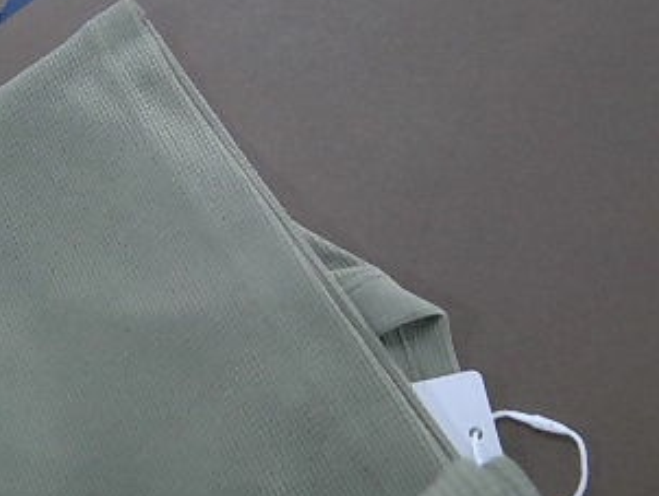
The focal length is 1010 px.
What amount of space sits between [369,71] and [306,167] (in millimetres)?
43

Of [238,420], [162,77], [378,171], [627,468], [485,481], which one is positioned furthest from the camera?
[162,77]

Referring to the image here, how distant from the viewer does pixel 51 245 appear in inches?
14.45

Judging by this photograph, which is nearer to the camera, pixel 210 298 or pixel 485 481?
pixel 485 481

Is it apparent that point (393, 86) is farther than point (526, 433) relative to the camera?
Yes

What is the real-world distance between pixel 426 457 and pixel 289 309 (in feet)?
0.221

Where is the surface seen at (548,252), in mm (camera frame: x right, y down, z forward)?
(71, 2, 340)

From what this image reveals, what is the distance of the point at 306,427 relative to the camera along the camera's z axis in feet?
1.084

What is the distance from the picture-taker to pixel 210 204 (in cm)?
36.3

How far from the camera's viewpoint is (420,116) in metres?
0.364

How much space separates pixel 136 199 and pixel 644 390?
18.4cm

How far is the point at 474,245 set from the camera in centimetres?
34.5

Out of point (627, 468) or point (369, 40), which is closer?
point (627, 468)

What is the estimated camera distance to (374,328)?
1.108 feet

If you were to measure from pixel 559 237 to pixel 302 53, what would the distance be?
11.6 cm

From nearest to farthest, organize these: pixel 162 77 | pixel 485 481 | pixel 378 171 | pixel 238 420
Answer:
pixel 485 481
pixel 238 420
pixel 378 171
pixel 162 77

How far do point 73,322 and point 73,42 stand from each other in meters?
0.113

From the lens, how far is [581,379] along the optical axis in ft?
1.065

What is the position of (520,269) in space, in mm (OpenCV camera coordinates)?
(62, 7, 339)

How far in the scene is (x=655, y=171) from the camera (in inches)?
13.53

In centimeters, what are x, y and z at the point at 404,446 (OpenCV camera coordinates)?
(2.4, 6.3, 32.4)

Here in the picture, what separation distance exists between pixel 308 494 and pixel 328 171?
11.3 centimetres

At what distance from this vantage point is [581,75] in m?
0.360
